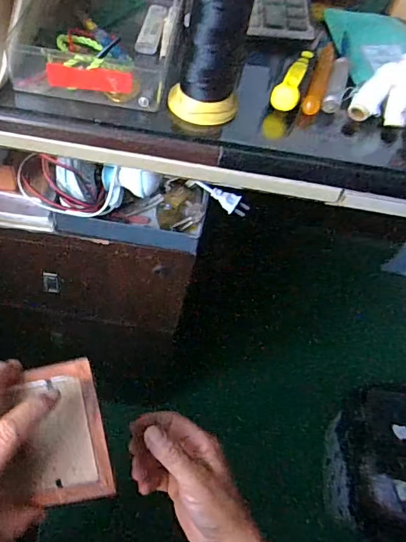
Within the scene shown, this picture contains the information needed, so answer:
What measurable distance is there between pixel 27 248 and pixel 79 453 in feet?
1.29

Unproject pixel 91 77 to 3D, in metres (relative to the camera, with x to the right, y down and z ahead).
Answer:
(-0.094, -0.159, 0.369)

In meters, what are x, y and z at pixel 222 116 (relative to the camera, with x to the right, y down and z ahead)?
(0.012, -0.131, 0.401)

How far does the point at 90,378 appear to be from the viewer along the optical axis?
14.78 inches

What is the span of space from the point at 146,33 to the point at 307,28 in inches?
6.46

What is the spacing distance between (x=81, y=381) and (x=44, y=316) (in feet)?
1.15

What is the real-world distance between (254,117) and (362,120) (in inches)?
3.53

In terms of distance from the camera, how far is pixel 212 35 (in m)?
0.35

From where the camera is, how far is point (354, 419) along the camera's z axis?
3.013 ft

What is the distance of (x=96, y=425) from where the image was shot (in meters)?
0.37

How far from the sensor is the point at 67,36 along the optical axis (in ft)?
1.40

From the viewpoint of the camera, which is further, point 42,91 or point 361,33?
point 361,33

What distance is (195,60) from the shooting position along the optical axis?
1.206ft

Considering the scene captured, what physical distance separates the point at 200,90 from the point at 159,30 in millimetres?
113

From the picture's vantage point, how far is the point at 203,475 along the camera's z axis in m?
0.42

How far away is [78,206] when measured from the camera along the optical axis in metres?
0.53

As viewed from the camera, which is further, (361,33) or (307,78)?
(361,33)

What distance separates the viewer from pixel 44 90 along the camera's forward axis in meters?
0.39

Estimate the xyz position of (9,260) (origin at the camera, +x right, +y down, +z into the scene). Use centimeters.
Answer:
(-30.1, -1.6, 66.8)

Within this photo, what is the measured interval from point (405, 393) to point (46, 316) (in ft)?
2.47
